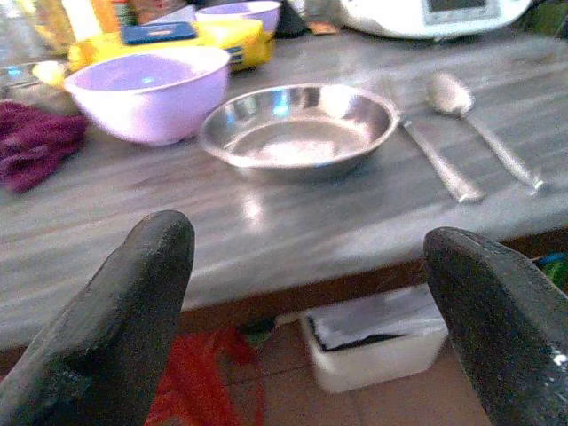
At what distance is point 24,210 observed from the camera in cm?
27.0

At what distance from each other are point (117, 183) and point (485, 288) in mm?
284

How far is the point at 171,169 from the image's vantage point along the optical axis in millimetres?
300

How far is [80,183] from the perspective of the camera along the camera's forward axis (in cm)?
29.6

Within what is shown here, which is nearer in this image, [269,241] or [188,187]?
[269,241]

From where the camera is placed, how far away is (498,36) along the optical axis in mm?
566

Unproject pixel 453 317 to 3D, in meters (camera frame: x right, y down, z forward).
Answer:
(0.040, 0.026, 0.088)

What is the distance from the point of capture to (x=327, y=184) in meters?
0.27

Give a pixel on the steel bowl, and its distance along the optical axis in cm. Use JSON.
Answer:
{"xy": [297, 128], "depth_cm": 32.9}

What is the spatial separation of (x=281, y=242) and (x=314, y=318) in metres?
0.54

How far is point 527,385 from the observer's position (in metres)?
0.06

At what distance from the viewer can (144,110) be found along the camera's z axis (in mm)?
287

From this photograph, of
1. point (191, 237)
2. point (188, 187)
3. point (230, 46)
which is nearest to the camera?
point (191, 237)

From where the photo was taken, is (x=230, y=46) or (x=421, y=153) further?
(x=230, y=46)

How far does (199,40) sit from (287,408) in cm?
78.3

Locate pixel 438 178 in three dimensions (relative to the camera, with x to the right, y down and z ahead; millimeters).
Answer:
(109, -24, 261)

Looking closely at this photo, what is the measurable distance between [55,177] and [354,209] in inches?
9.95

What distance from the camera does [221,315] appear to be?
21.6 cm
